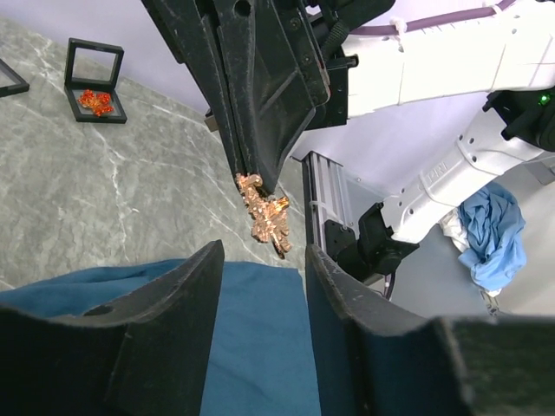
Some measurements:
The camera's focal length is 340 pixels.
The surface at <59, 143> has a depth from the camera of 17.2 inches.
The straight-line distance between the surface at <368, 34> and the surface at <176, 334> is 11.3 inches.
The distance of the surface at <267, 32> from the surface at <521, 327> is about 6.6 inches.
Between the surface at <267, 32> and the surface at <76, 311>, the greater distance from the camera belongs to the surface at <76, 311>.
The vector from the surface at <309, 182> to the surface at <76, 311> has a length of 19.5 inches.
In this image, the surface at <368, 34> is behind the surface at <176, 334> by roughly 7.9 inches.
